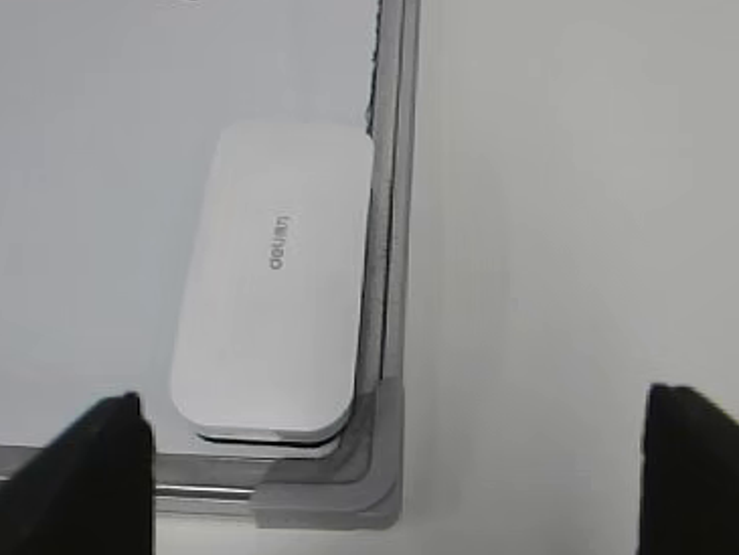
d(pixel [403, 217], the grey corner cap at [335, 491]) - 120 millimeters
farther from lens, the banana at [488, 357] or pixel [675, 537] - not in this picture
